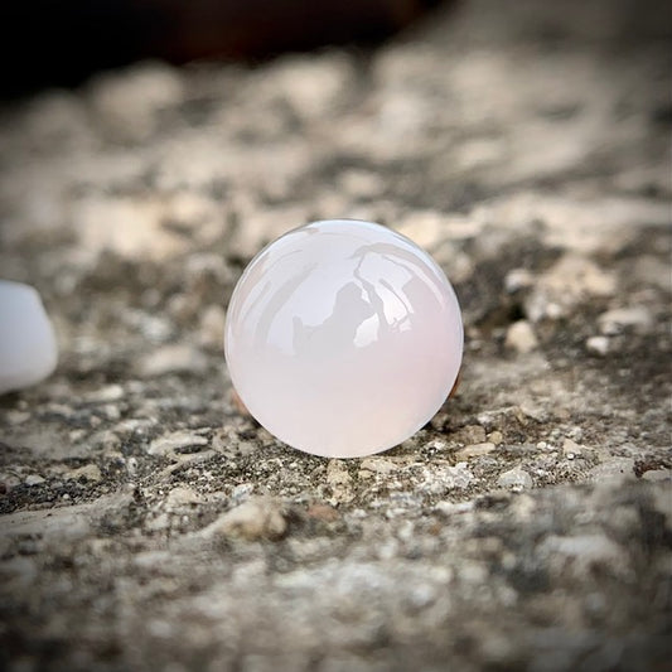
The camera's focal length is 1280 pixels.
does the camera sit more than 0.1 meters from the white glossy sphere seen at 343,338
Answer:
No.
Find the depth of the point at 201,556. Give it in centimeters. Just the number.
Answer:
8.1
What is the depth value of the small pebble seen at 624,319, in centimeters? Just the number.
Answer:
10.3
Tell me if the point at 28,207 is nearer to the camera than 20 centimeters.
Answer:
Yes.
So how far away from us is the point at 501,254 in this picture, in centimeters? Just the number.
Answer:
11.1
